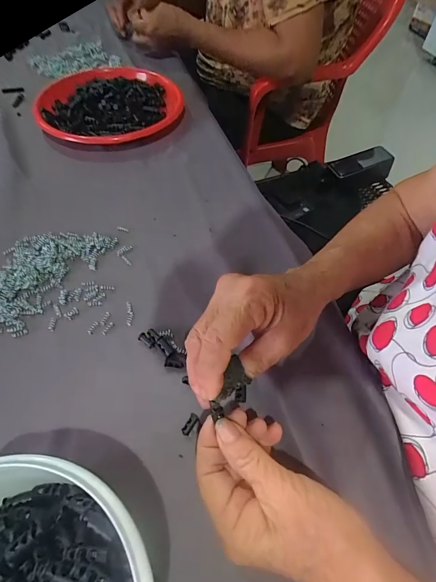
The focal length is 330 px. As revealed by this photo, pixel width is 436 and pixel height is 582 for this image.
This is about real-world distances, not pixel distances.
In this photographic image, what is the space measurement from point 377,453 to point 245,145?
70.9 centimetres

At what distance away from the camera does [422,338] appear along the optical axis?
0.223 meters

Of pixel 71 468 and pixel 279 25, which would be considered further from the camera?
pixel 279 25

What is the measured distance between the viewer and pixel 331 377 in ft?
0.951

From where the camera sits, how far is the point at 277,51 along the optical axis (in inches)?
25.07

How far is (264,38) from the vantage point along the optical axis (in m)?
0.590

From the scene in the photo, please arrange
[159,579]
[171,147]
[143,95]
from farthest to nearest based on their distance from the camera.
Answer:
[143,95] → [171,147] → [159,579]

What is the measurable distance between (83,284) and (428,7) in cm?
239.1

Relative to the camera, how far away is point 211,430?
228mm

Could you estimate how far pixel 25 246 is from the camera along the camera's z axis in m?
0.364

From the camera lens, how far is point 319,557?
0.570ft

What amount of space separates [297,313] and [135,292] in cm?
18.5

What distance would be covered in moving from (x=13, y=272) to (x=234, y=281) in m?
0.258

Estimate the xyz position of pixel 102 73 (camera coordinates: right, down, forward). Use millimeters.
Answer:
(-195, -365, 550)

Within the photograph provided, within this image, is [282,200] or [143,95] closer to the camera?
[143,95]

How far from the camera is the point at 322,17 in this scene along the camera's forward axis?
572 mm

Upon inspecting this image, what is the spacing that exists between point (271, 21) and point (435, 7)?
192.9 centimetres

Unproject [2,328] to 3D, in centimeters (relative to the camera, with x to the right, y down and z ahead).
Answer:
(-20.6, 3.6, 31.3)

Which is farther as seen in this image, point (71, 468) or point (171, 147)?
point (171, 147)

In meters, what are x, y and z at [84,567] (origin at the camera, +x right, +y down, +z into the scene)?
(-0.069, 0.143, 0.170)

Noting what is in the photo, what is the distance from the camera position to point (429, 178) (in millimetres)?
300

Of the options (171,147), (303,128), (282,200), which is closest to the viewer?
(171,147)

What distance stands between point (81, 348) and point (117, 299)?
59 millimetres
